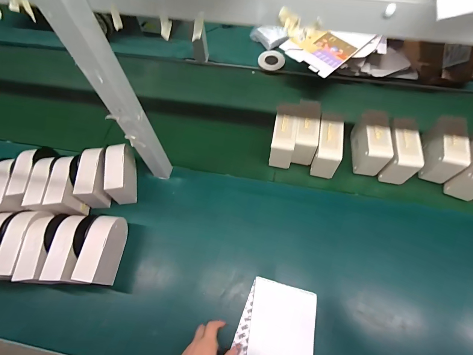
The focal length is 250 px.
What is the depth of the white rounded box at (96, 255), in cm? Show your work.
Endpoints: (113, 216), (91, 283)
Physical size ≈ 15.3 cm
Apparent size = √((113 − 91)² + (283 − 216)²) = 71 px
Depth = focal length × physical size / apparent size = 250 × 15.3 / 71 = 53.9 cm
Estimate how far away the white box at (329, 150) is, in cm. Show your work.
Endpoints: (337, 115), (322, 178)
Physical size ≈ 16.2 cm
Apparent size = √((337 − 322)² + (178 − 115)²) = 65 px
Depth = focal length × physical size / apparent size = 250 × 16.2 / 65 = 62.3 cm
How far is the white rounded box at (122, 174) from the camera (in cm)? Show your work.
Endpoints: (121, 143), (121, 204)
Physical size ≈ 14.9 cm
Apparent size = 204 − 143 = 61 px
Depth = focal length × physical size / apparent size = 250 × 14.9 / 61 = 61.1 cm
